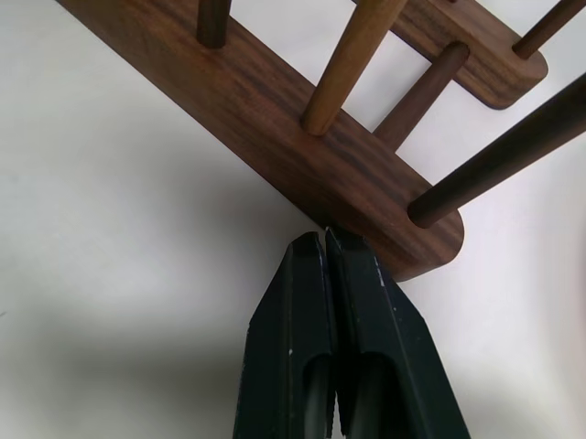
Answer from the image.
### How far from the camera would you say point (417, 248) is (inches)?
I'd estimate 3.6 inches.

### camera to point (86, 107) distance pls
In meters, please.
About 0.103 meters from the camera.

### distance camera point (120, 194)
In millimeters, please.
The depth is 96 millimeters.

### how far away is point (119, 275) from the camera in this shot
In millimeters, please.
Maybe 88 millimeters.

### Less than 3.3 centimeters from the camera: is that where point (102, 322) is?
no

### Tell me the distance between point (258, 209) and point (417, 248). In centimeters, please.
It's about 4.5 centimeters.

